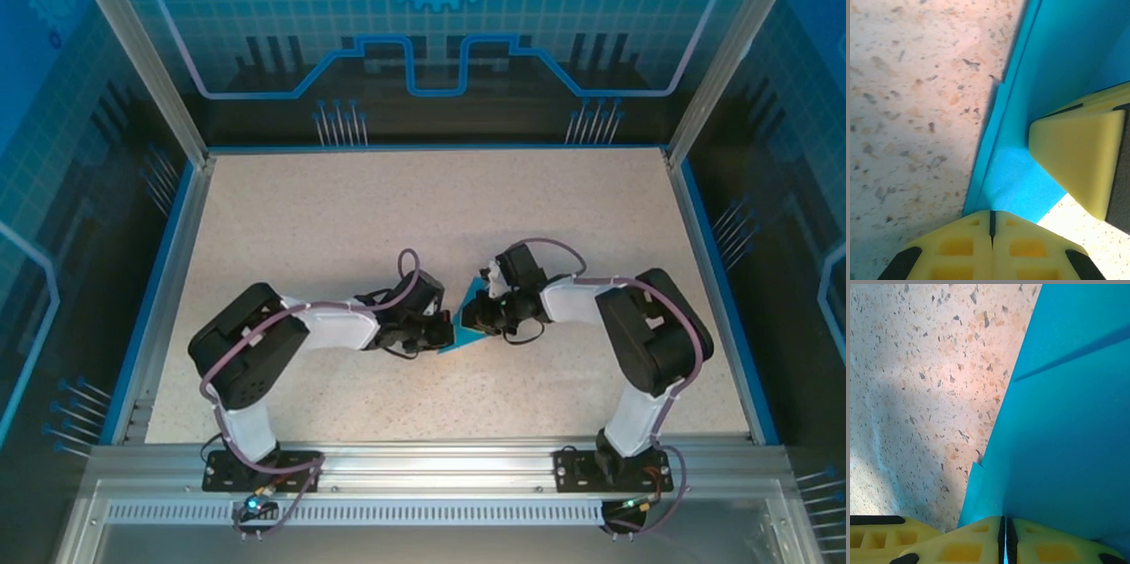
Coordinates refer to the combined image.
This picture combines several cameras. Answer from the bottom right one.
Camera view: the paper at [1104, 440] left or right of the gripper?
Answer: right
